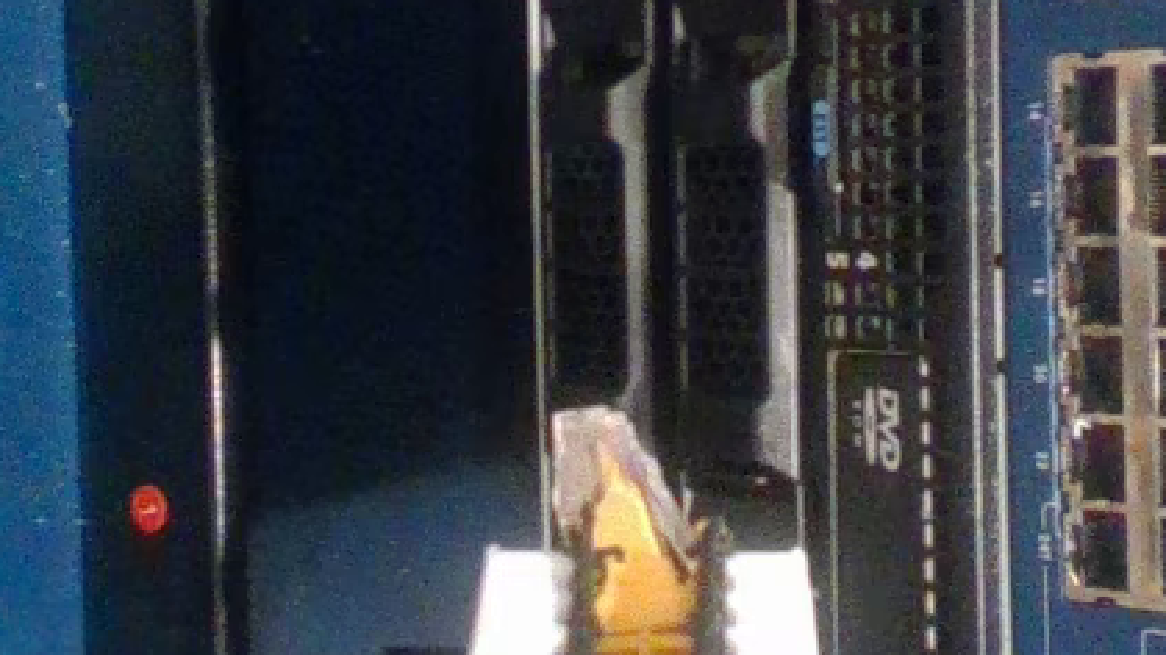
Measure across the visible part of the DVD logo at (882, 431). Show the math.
Physical size ≈ 1.3 cm
Endpoints: (882, 387), (882, 467)
Apparent size = 467 - 387 = 80 px
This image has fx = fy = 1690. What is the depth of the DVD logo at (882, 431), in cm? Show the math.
Depth = focal length × physical size / apparent size = 1690 × 1.3 / 80 = 27.5 cm
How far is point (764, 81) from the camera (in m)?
0.280
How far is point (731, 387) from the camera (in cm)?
28.7
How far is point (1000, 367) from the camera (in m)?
0.276
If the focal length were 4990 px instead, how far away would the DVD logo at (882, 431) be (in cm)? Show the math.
Depth = focal length × physical size / apparent size = 4990 × 1.3 / 80 = 81.1 cm
